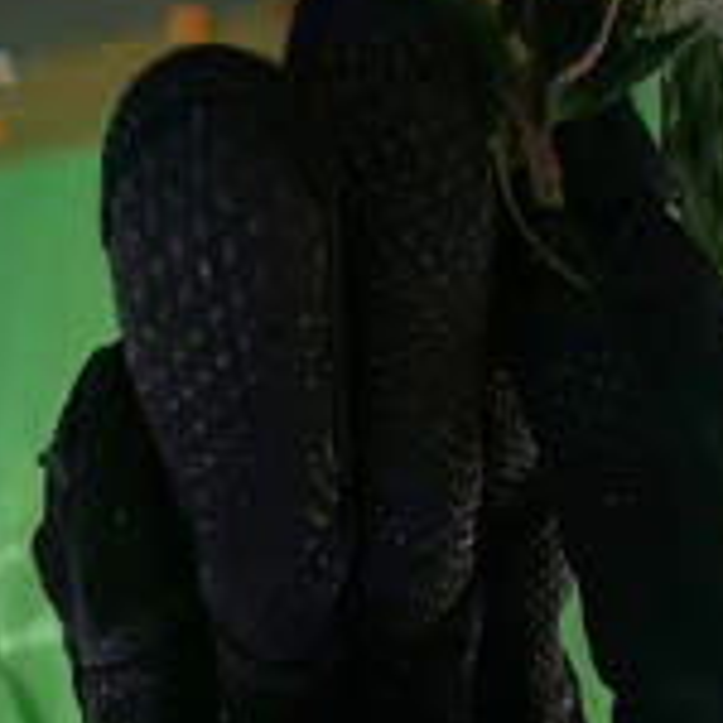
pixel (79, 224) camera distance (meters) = 1.18
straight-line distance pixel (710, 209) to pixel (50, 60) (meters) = 2.92
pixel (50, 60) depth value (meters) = 0.27
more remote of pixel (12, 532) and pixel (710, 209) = pixel (710, 209)
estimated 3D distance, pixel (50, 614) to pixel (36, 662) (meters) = 0.07
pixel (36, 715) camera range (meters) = 1.20
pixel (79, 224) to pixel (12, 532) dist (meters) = 0.42
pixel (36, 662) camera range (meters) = 1.20
